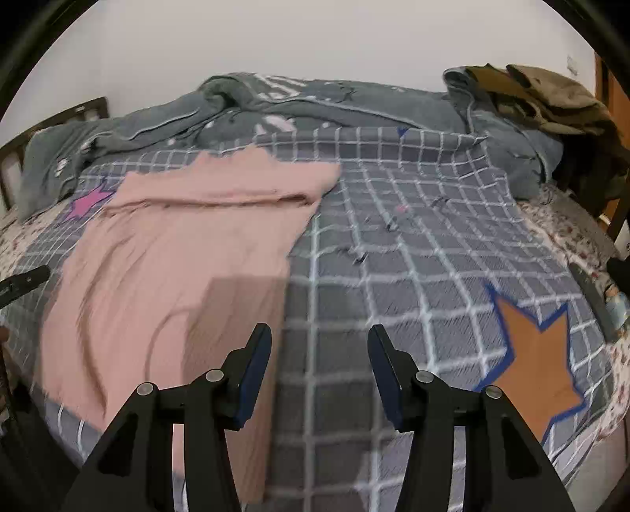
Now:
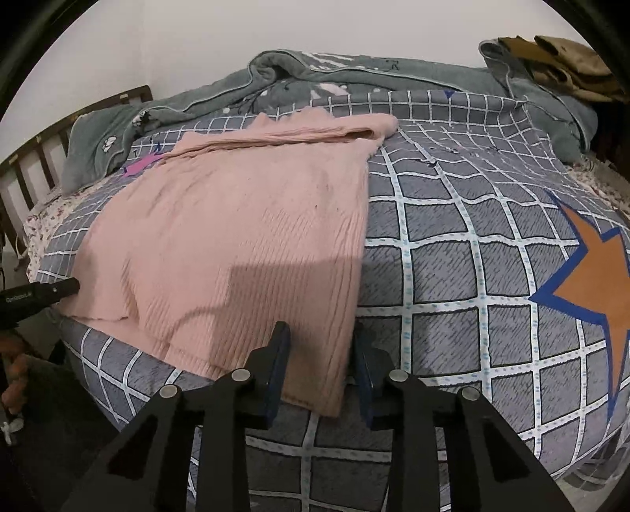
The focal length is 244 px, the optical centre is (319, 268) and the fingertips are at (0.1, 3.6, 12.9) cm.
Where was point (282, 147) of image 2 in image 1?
[215, 209]
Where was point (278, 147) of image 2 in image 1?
[211, 209]
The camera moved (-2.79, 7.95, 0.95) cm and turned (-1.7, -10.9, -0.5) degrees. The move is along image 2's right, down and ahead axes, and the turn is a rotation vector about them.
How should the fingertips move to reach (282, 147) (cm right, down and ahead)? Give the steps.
Same point in image 1: (215, 209)
Lens distortion: too large to triangulate
Depth by eye: about 28.0 cm
Right of the camera: about -4.7 cm
Down from the camera: about -15.5 cm
From the fingertips = (right, down, depth) - fingertips = (-4.7, -15.5, 28.0) - (0.1, 3.6, 12.9) = (-4.8, -19.1, 15.1) cm
Would closing now pinch that exact spot? no
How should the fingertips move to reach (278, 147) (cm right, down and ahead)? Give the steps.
Same point in image 1: (211, 209)
Lens distortion: too large to triangulate
Depth by eye: about 28.2 cm
Right of the camera: about -5.3 cm
Down from the camera: about -15.6 cm
From the fingertips = (right, down, depth) - fingertips = (-5.3, -15.6, 28.2) - (0.1, 3.6, 12.9) = (-5.4, -19.2, 15.3) cm
Would closing now pinch that exact spot? no
